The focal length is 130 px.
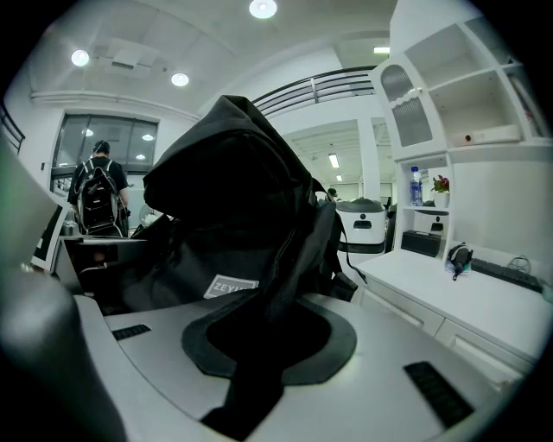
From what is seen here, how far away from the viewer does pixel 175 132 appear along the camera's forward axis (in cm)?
307.2

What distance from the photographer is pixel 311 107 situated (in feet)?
5.94

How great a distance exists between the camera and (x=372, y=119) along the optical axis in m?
1.44

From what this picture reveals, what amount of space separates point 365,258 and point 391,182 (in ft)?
15.42

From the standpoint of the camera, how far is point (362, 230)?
1097 mm

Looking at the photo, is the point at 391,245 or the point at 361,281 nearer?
the point at 361,281

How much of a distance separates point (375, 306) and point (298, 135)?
2807 mm

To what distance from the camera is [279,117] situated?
2.13 meters

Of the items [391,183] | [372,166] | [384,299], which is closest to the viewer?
[384,299]

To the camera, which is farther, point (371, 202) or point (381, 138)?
point (381, 138)

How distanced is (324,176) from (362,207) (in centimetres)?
398.2

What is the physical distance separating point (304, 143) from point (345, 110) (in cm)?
141.4

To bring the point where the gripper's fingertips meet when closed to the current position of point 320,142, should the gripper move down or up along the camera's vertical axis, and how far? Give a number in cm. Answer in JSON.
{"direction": "up", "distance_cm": 206.0}

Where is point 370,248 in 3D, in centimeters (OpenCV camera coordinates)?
(92.8, 24.6, 105.9)

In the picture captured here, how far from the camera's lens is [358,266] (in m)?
0.51

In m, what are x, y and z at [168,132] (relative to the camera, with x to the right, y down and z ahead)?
(-3.241, -2.803, 2.873)

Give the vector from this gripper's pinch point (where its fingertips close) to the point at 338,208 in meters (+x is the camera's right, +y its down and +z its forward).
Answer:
(0.683, -0.199, 1.152)

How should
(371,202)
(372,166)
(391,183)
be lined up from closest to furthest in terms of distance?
(371,202), (372,166), (391,183)

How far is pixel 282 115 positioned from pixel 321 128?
2.691ft

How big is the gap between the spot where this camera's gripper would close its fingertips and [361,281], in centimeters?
57.1

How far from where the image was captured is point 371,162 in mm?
1576

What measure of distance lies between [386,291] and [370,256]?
888 millimetres

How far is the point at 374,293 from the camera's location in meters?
0.40

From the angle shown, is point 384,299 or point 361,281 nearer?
point 384,299

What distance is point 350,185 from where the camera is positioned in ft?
13.81

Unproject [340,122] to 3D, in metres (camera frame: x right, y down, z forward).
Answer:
(1.103, -1.663, 1.683)
